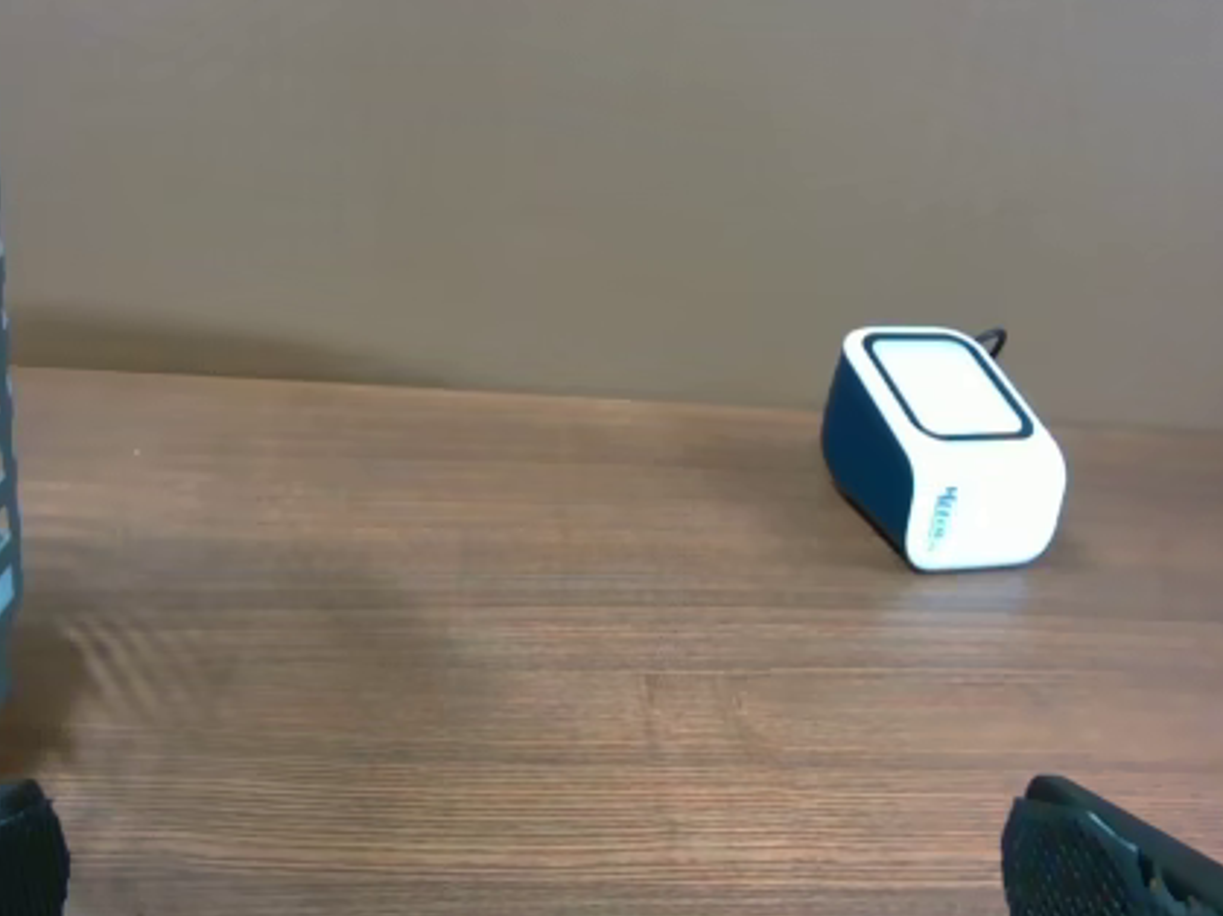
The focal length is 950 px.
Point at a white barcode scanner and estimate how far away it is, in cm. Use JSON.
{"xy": [941, 453], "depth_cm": 45.9}
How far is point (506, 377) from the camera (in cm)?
63.0
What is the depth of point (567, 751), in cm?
35.0
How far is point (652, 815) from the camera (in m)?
0.327
